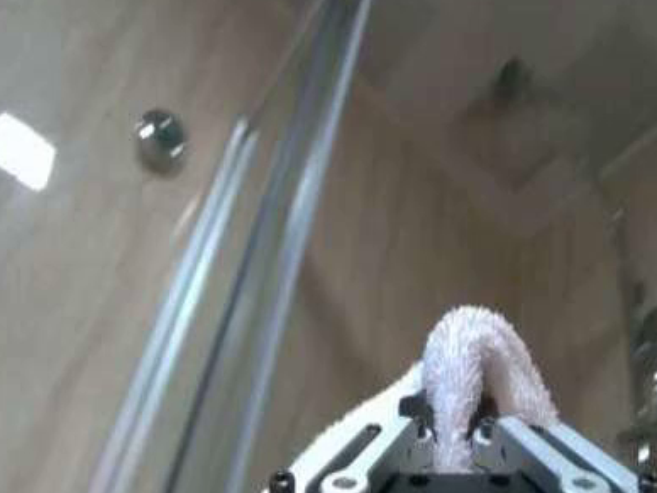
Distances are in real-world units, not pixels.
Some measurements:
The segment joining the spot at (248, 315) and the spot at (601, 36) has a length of 103.1 centimetres.
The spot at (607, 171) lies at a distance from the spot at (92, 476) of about 127.4 centimetres.
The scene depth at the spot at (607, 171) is 139.3 centimetres.
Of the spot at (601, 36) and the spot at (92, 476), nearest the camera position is the spot at (92, 476).
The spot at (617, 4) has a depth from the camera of 114.5 centimetres.
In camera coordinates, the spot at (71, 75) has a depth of 107.5 centimetres.
